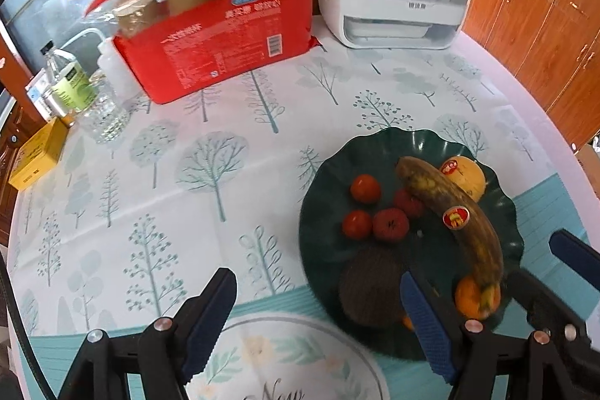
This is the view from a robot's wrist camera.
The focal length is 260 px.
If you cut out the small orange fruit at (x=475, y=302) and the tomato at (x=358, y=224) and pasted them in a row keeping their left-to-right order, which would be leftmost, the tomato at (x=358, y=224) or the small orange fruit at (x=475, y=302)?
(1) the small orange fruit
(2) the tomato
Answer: 2
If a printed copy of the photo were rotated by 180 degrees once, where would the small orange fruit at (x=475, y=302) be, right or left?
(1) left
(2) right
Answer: 1
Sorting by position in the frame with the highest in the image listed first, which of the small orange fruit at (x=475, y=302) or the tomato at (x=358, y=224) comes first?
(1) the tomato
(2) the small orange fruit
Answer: 1
